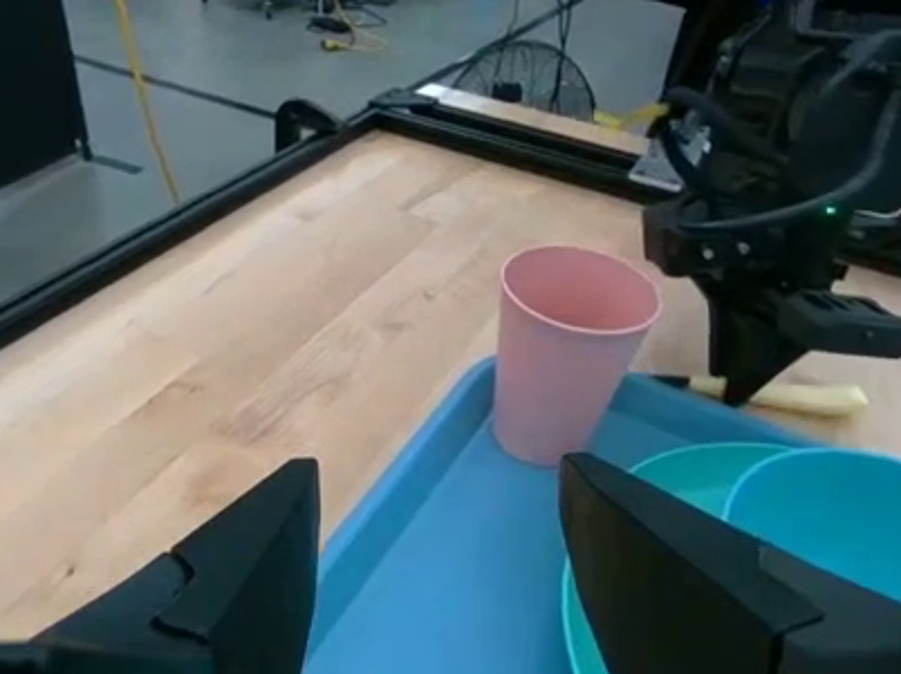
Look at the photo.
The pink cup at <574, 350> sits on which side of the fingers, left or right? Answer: Right, judging by the image.
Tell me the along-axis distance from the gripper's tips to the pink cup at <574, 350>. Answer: About 24.6cm, forward only.
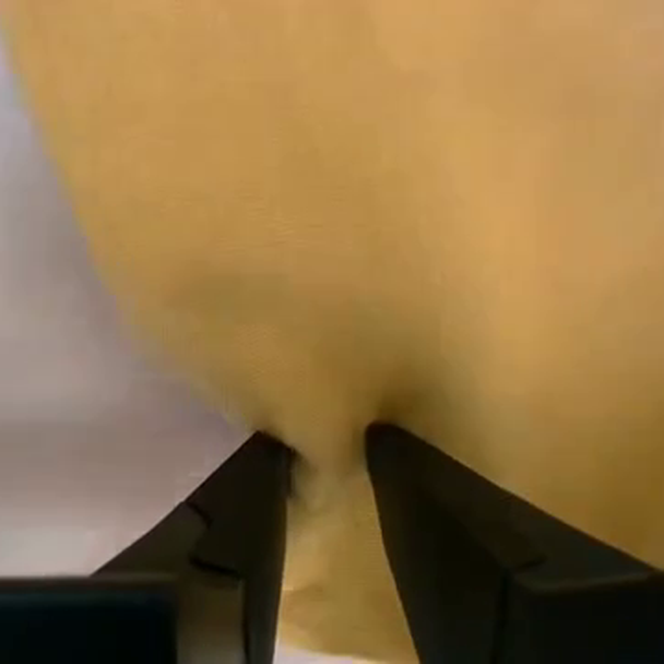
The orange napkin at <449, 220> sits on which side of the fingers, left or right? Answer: Right, judging by the image.
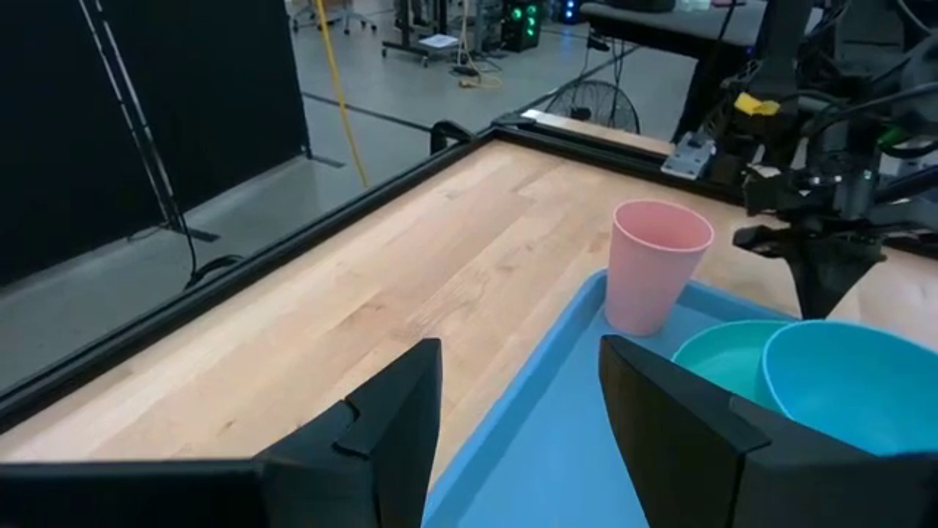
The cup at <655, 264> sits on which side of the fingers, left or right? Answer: Right, judging by the image.
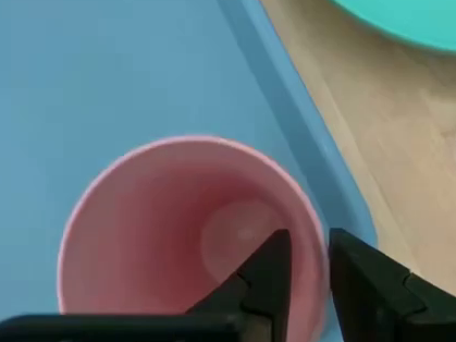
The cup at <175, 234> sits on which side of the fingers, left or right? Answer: Left, judging by the image.
